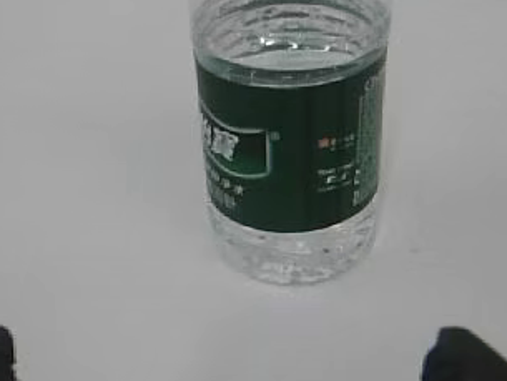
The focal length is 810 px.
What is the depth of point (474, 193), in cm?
31.5
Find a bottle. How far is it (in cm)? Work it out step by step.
Pixel: (270, 94)
Opposite edges: (195, 52), (384, 52)
Apparent size = 384 − 195 = 189 px
Real size ≈ 5.5 cm
Depth = focal length × real size / apparent size = 810 × 5.5 / 189 = 23.6 cm
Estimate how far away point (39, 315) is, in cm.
26.8
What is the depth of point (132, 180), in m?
0.322
